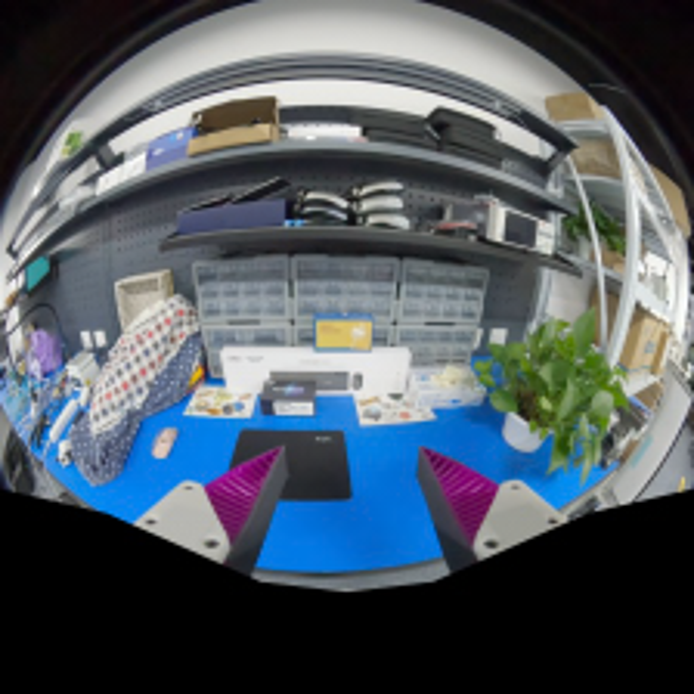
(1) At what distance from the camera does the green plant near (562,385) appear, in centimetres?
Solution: 40.7 centimetres from the camera.
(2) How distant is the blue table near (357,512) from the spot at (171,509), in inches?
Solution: I'd say 17.9 inches.
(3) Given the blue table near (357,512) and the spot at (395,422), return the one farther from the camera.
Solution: That's the spot at (395,422).
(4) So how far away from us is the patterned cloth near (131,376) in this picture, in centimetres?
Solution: About 56.0 centimetres from the camera.
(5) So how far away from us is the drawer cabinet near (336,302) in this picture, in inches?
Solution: Looks like 29.1 inches.
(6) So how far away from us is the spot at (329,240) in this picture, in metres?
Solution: 0.812 metres from the camera.
